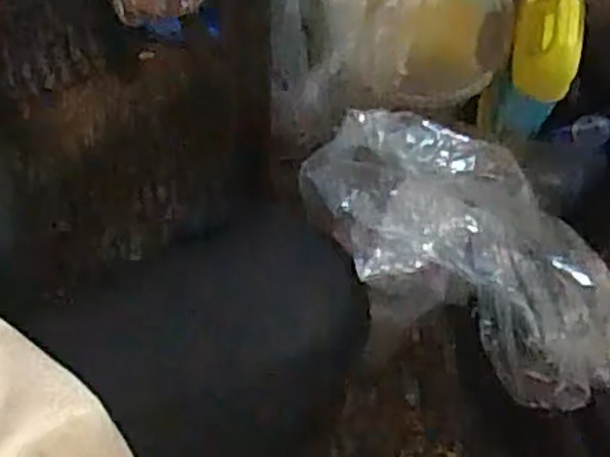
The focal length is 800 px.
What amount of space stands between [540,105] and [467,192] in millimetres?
476

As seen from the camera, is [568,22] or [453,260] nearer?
[453,260]

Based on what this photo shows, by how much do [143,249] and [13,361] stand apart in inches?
21.14

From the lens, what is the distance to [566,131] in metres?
1.00

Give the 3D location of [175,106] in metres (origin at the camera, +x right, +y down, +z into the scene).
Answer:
(-0.152, -0.143, 0.942)

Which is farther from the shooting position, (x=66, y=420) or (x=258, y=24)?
(x=258, y=24)

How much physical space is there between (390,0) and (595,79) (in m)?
0.33

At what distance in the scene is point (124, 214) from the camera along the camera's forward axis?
95.5cm

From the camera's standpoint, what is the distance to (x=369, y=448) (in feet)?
2.94

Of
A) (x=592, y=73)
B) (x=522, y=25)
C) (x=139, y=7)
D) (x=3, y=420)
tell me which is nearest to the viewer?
(x=3, y=420)

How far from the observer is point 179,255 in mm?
953

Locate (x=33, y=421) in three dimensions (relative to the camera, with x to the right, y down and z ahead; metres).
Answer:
(-0.134, 0.096, 0.396)

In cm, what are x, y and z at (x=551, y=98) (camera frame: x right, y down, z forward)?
(26.9, -14.2, 88.1)

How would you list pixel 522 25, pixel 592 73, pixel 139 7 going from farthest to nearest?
pixel 592 73
pixel 522 25
pixel 139 7

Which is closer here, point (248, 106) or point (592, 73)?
point (248, 106)

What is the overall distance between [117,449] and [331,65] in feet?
1.65

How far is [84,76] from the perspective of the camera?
938 millimetres

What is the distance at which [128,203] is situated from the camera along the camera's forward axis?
955 mm

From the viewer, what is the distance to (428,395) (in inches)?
35.02

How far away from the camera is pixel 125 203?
3.132 feet

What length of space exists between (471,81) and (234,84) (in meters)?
0.27

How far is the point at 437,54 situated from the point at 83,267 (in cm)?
47.4

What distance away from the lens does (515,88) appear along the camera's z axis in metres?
0.88
